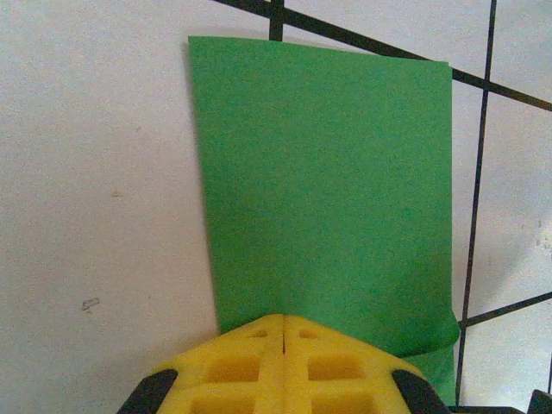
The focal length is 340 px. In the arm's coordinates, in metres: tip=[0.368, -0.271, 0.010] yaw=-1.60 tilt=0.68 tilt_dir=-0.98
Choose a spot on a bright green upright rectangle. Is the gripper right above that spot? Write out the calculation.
Bright green upright rectangle: pixel (328, 191)
Going straight down, the gripper lands at: (277, 331)
Offset right in the picture ≈ 0.017 m
Offset up in the picture ≈ 0.039 m
Picture right, in the arm's axes = (cos(yaw), sin(yaw)) = (cos(-1.60), sin(-1.60)) = (-0.029, -1.000)
Picture up, in the arm's axes = (-sin(yaw), cos(yaw)) = (1.000, -0.029)
Move = offset right * picture right + offset up * picture up = 0.017 * (-0.029, -1.000) + 0.039 * (1.000, -0.029) = (0.039, -0.018) m
Target = tip + move = (0.368, -0.271) + (0.039, -0.018) = (0.407, -0.289) m
Length of the move = sqrt(0.039^2 + (-0.018)^2) = 0.043 m
Lined up (within 0.02 m)? 0.043 >= 0.02, so no
